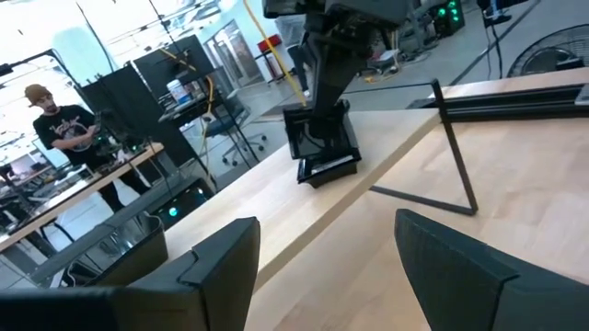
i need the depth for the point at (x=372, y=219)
44.9 centimeters
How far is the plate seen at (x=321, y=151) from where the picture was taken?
31.1 centimeters
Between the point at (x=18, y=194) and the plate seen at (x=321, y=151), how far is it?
317.1 centimeters
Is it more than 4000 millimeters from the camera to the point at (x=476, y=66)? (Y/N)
N
